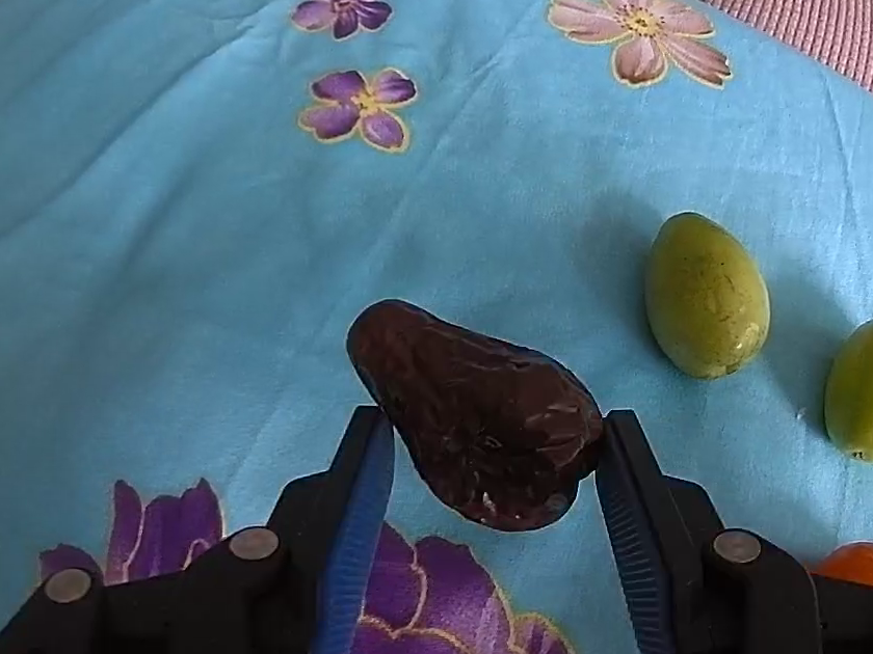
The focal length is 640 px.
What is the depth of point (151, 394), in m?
0.15
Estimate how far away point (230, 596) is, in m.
0.06
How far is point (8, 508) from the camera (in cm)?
12.1
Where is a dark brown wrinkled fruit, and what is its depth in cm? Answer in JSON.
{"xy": [502, 431], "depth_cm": 10.7}
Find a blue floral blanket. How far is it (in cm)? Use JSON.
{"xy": [46, 323], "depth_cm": 15.0}
